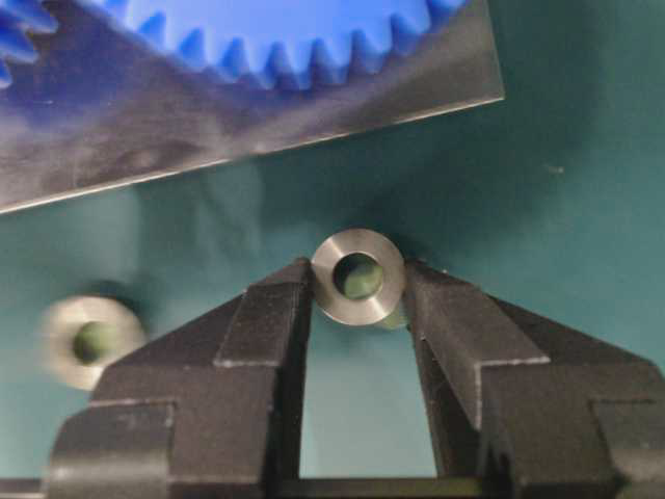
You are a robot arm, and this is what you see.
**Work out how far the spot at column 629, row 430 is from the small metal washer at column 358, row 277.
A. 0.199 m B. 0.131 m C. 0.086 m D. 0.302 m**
C.

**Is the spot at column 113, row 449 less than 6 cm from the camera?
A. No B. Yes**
A.

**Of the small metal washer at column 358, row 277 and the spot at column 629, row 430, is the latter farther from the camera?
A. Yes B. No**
B.

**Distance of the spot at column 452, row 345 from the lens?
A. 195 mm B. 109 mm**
B.

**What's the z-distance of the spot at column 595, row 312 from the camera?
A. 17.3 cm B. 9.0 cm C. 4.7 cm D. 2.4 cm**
A.

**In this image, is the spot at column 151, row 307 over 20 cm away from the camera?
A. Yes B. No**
B.

